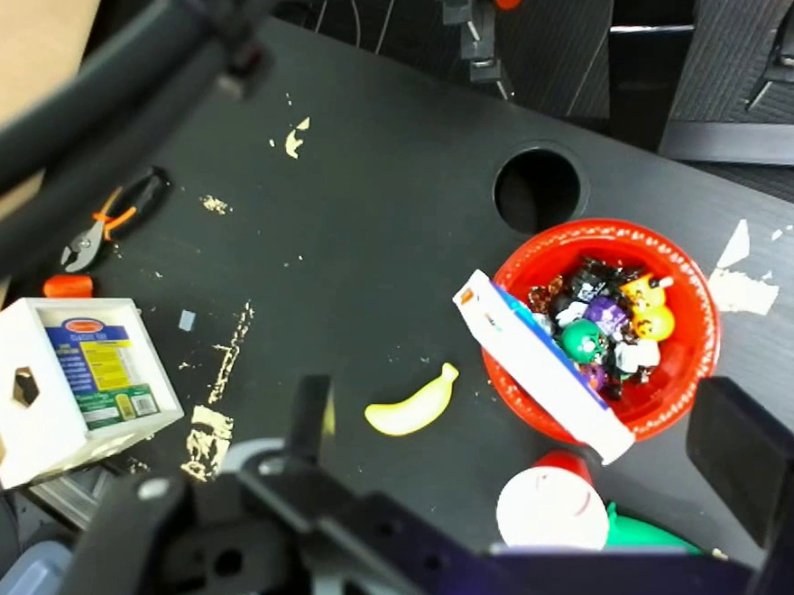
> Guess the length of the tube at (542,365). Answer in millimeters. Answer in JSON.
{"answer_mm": 173}
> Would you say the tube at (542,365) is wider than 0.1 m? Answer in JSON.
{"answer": false}
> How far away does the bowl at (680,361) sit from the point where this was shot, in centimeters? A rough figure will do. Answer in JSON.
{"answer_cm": 51}
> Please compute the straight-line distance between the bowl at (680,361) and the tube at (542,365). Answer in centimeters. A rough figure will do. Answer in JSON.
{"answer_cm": 11}
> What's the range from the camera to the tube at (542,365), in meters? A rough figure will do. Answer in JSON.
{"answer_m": 0.50}
